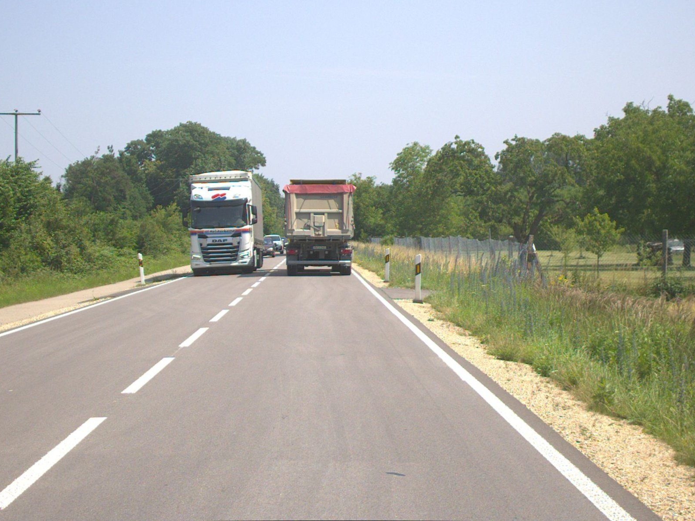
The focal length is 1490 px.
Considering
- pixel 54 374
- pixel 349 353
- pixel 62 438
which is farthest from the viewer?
pixel 349 353

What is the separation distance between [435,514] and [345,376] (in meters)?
7.82

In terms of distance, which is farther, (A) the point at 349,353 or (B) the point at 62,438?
(A) the point at 349,353

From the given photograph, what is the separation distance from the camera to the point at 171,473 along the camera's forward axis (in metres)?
9.51

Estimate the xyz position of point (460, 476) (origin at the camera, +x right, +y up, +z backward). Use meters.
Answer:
(0.72, -1.37, -9.50)

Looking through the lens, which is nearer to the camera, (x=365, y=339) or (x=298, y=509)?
(x=298, y=509)

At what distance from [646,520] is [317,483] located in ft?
6.93

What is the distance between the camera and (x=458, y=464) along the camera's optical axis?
996cm

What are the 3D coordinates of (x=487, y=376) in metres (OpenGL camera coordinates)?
(1.52, -1.24, -16.13)

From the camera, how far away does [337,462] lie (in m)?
9.97

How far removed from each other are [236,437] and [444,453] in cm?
165

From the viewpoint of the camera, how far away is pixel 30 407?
13367 mm

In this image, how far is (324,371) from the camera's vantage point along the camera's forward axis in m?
16.7

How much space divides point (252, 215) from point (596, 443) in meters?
51.3

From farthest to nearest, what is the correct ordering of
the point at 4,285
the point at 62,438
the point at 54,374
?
the point at 4,285, the point at 54,374, the point at 62,438

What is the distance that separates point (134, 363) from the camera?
1792cm

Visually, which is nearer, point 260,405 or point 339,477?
point 339,477

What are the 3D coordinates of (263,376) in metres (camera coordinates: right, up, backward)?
(-0.90, -1.23, -15.90)

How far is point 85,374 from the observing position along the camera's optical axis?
16.5 m

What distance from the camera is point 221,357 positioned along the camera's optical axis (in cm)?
1842

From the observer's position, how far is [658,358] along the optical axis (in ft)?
51.8

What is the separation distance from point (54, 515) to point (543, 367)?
455 inches

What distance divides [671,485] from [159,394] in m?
5.90
